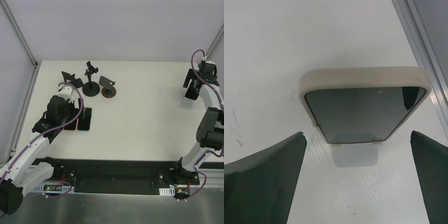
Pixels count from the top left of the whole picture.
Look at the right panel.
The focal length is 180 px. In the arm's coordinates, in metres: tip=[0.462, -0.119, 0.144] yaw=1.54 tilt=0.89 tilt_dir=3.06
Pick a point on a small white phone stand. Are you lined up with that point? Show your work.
Small white phone stand: at (354, 156)
Going straight down, the gripper lands at: (357, 133)
Offset right in the picture ≈ 0.000 m
Offset up in the picture ≈ -0.044 m
Picture right, in the arm's axes = (cos(yaw), sin(yaw)) = (cos(1.54), sin(1.54)) = (0.031, 1.000)
Picture up, in the arm's axes = (-sin(yaw), cos(yaw)) = (-1.000, 0.031)
Move = offset right × picture right + offset up × picture up = 0.000 × (0.031, 1.000) + (-0.044) × (-1.000, 0.031) = (0.044, -0.001) m
New position = tip + move = (0.462, -0.119) + (0.044, -0.001) = (0.506, -0.120) m
Distance to move = √(0.044² + (-0.001)²) = 0.044 m
Lined up (within 0.02 m)? 0.044 ≥ 0.02, so no
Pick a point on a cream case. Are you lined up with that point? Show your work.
Cream case: at (364, 105)
Going straight down, the gripper lands at: (357, 133)
Offset right in the picture ≈ 0.002 m
Offset up in the picture ≈ 0.023 m
Picture right, in the arm's axes = (cos(yaw), sin(yaw)) = (cos(1.54), sin(1.54)) = (0.031, 1.000)
Picture up, in the arm's axes = (-sin(yaw), cos(yaw)) = (-1.000, 0.031)
Move = offset right × picture right + offset up × picture up = 0.002 × (0.031, 1.000) + 0.023 × (-1.000, 0.031) = (-0.023, 0.003) m
New position = tip + move = (0.462, -0.119) + (-0.023, 0.003) = (0.439, -0.116) m
Distance to move = √((-0.023)² + 0.003²) = 0.023 m
Lined up (within 0.02 m)? 0.023 ≥ 0.02, so no
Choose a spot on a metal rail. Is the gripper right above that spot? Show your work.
Metal rail: at (434, 79)
Going straight down, the gripper lands at: (357, 133)
Offset right in the picture ≈ 0.132 m
Offset up in the picture ≈ 0.075 m
Picture right, in the arm's axes = (cos(yaw), sin(yaw)) = (cos(1.54), sin(1.54)) = (0.031, 1.000)
Picture up, in the arm's axes = (-sin(yaw), cos(yaw)) = (-1.000, 0.031)
Move = offset right × picture right + offset up × picture up = 0.132 × (0.031, 1.000) + 0.075 × (-1.000, 0.031) = (-0.071, 0.134) m
New position = tip + move = (0.462, -0.119) + (-0.071, 0.134) = (0.391, 0.015) m
Distance to move = √((-0.071)² + 0.134²) = 0.152 m
Lined up (within 0.02 m)? 0.152 ≥ 0.02, so no
